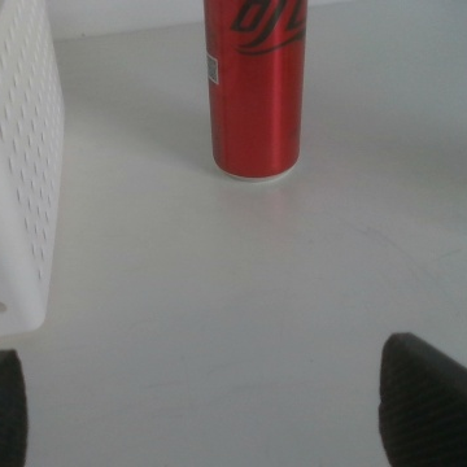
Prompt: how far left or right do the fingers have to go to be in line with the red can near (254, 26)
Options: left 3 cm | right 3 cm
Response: right 3 cm

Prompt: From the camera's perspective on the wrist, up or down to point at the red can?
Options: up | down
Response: up

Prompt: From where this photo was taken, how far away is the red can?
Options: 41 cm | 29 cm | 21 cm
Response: 29 cm

